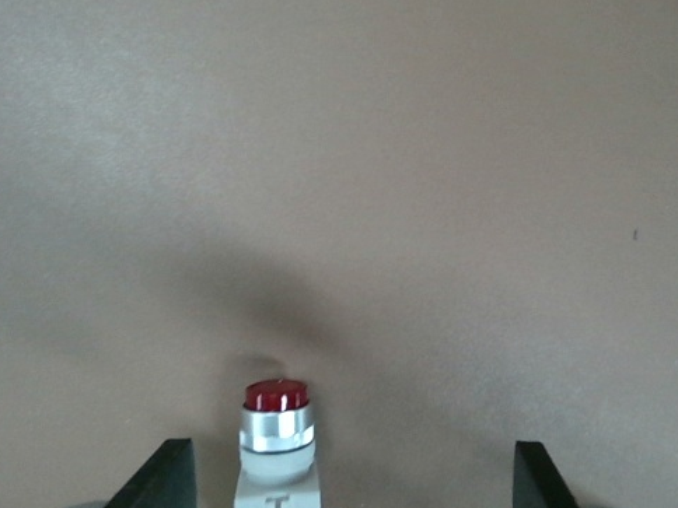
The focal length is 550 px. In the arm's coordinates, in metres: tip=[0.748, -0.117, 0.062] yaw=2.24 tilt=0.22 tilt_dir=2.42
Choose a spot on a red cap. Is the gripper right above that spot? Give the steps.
Red cap: at (273, 393)
Spot straight below the gripper: (329, 407)
Gap right in the picture ≈ -0.023 m
Gap up in the picture ≈ 0.014 m
Picture right, in the arm's axes = (cos(yaw), sin(yaw)) = (cos(2.24), sin(2.24)) = (-0.620, 0.784)
Picture up, in the arm's axes = (-sin(yaw), cos(yaw)) = (-0.784, -0.620)
Move = gap right × picture right + gap up × picture up = -0.023 × (-0.620, 0.784) + 0.014 × (-0.784, -0.620) = (0.003, -0.027) m
Target = tip + move = (0.748, -0.117) + (0.003, -0.027) = (0.751, -0.144) m
Length of the move = √(0.003² + (-0.027)²) = 0.027 m
Lined up (within 0.02 m)? 0.027 ≥ 0.02, so no
